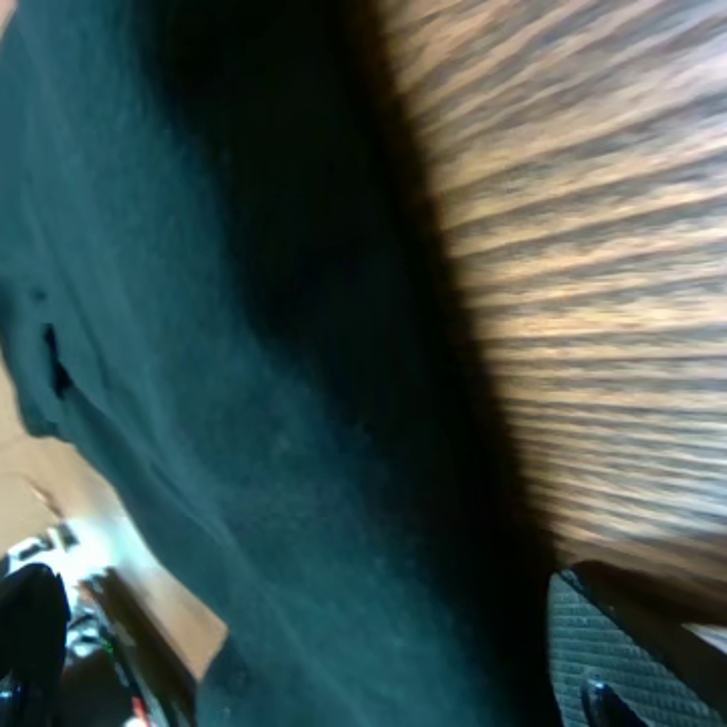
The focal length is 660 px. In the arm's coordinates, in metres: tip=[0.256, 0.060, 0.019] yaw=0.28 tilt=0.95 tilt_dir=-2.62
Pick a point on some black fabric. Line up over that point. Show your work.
Black fabric: pixel (251, 404)
Where the gripper would land: (361, 564)
Gap right in the picture ≈ -0.021 m
Gap up in the picture ≈ 0.020 m
Picture right, in the arm's axes = (cos(yaw), sin(yaw)) = (cos(0.28), sin(0.28)) = (0.961, 0.276)
Picture up, in the arm's axes = (-sin(yaw), cos(yaw)) = (-0.276, 0.961)
Move = gap right × picture right + gap up × picture up = -0.021 × (0.961, 0.276) + 0.020 × (-0.276, 0.961) = (-0.026, 0.013) m
Target = tip + move = (0.256, 0.060) + (-0.026, 0.013) = (0.230, 0.073) m
Distance to move = √((-0.026)² + 0.013²) = 0.029 m
Lined up before moving (within 0.02 m)? 0.029 ≥ 0.02, so no
